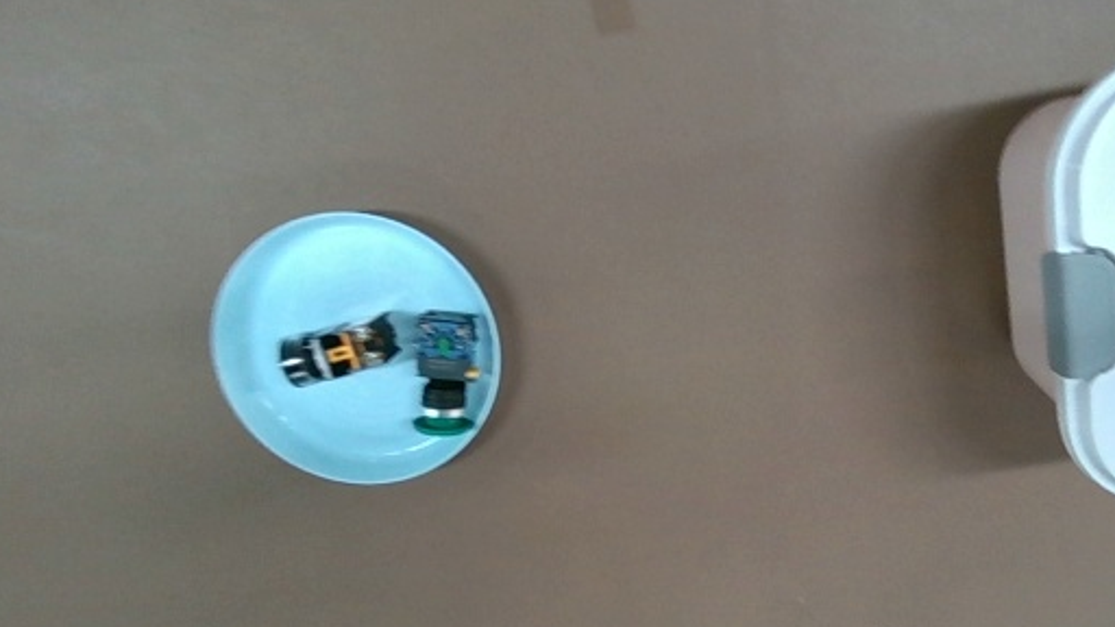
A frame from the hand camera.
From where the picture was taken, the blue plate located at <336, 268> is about 55.4 centimetres away.
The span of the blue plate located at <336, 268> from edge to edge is 18.7 centimetres.
